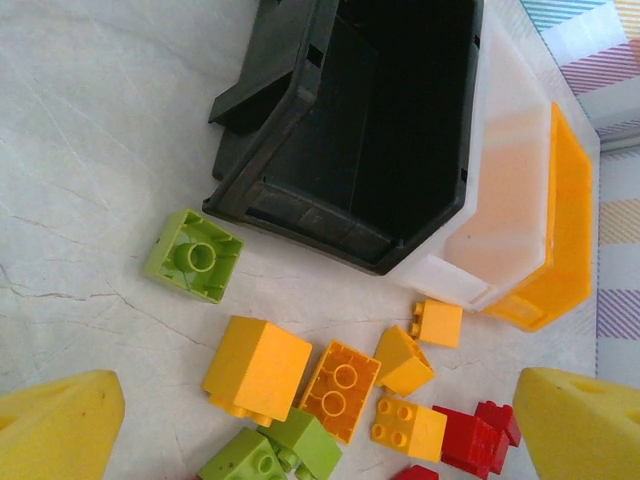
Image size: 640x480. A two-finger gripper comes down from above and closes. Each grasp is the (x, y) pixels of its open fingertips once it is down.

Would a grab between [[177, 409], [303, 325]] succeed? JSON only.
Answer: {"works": true}

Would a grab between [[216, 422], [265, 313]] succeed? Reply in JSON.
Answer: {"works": true}

